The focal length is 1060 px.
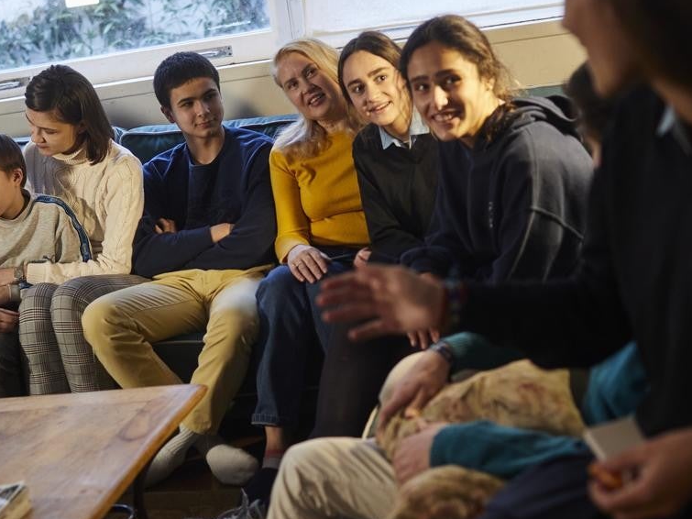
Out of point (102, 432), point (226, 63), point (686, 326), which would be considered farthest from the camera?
point (226, 63)

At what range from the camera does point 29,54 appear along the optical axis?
4161mm

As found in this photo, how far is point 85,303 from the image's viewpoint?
10.0 feet

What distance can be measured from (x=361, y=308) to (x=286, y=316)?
1.53 m

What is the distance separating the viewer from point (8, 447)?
6.91 ft

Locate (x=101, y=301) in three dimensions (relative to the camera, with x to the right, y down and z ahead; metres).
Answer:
(-0.69, 0.12, 2.97)

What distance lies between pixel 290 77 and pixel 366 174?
426 millimetres

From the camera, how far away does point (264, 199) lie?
3.21 m

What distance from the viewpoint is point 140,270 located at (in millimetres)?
3252

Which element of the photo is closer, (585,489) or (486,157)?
(585,489)

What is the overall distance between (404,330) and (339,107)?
1.84 metres

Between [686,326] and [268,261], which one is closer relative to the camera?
[686,326]

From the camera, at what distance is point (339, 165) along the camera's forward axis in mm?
3092

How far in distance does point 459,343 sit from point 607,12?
2.95 ft

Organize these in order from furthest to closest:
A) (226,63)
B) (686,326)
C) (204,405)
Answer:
(226,63)
(204,405)
(686,326)

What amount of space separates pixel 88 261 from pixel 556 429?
1934 mm

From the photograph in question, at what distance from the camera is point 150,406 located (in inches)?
86.4

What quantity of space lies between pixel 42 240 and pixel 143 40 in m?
1.18

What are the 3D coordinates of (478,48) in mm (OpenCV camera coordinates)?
(291, -463, 2319)

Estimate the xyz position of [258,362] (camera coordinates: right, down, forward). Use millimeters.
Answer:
(-241, 285, 2915)

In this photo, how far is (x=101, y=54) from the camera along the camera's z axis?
13.5ft

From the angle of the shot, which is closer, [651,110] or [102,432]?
[651,110]

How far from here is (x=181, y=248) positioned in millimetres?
3203
